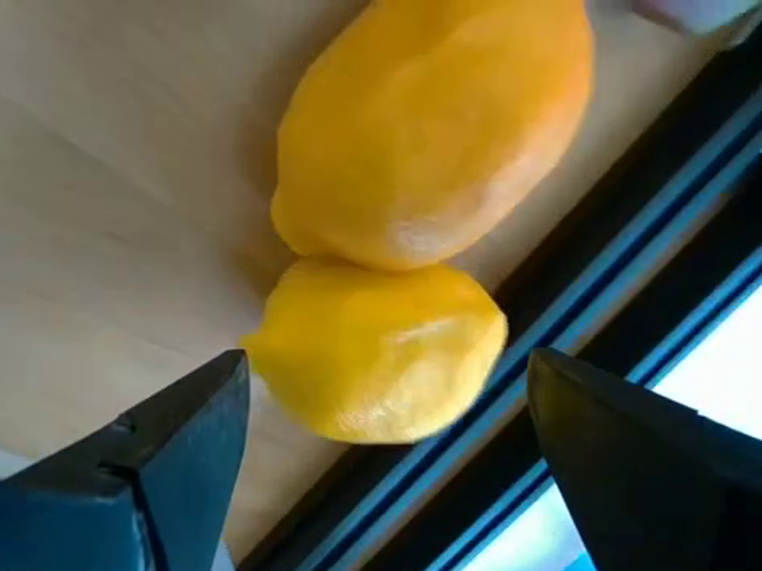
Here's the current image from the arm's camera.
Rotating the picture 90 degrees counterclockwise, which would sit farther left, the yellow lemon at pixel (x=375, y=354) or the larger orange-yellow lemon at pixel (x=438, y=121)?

The larger orange-yellow lemon.

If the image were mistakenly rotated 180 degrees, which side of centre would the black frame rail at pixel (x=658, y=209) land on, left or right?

Left.

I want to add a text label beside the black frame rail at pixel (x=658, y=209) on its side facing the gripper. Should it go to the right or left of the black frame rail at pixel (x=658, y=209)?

Left.

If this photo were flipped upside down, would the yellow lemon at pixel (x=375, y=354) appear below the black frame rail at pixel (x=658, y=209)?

No.

